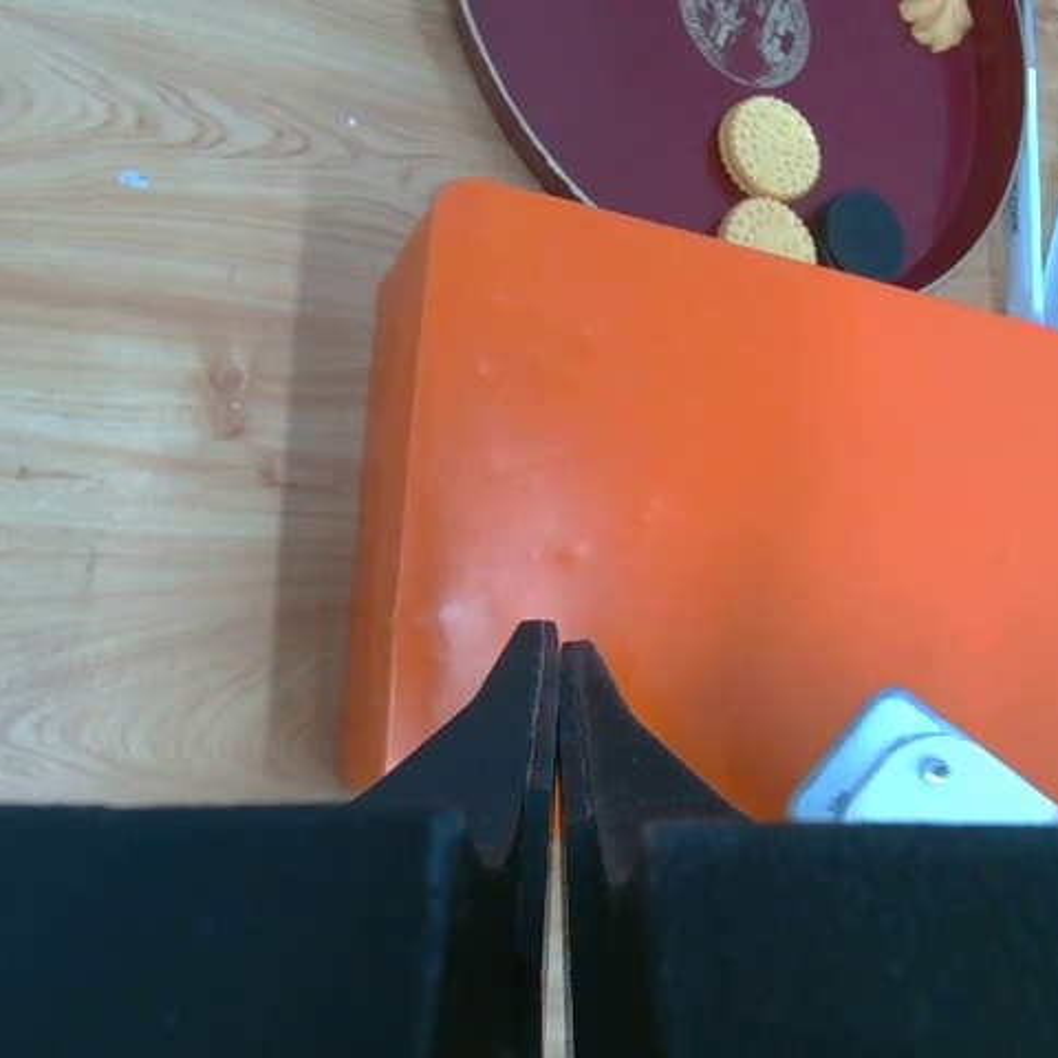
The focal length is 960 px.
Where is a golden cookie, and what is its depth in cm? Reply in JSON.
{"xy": [768, 142], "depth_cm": 41.6}
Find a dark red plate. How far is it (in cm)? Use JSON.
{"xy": [611, 76], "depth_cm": 40.1}
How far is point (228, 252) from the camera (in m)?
0.33
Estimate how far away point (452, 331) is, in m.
0.28
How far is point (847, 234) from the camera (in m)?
0.43
